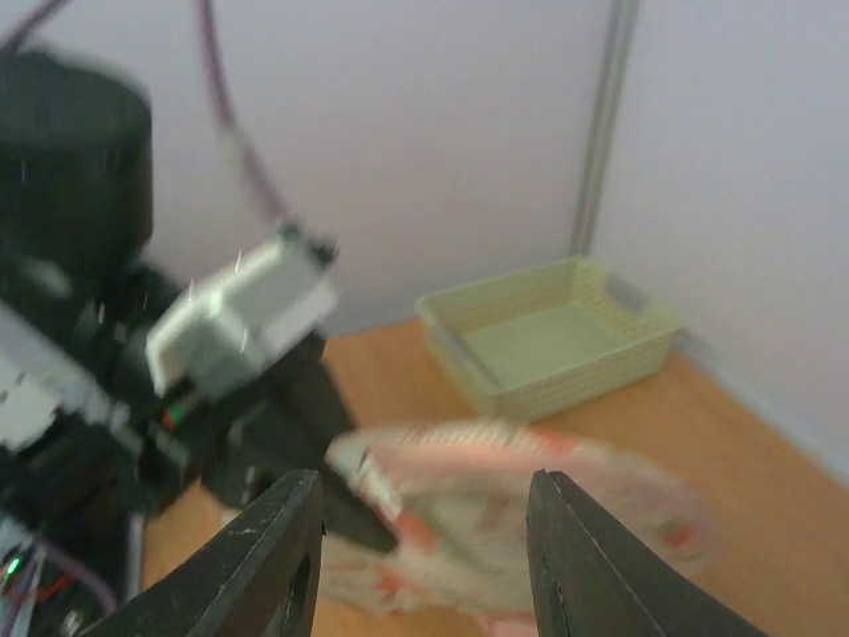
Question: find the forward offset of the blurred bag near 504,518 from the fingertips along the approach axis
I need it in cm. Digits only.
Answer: 6.5

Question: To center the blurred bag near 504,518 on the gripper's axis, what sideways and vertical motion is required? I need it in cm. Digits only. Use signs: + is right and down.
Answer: [2.9, 7.4]

